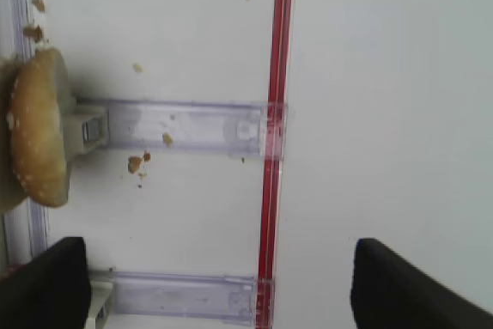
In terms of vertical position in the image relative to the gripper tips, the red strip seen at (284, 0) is further up.
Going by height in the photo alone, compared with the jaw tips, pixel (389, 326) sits lower.
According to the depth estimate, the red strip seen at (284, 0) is 10.1 in from the camera.
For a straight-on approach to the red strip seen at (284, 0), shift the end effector 1.6 in right and 2.7 in up.
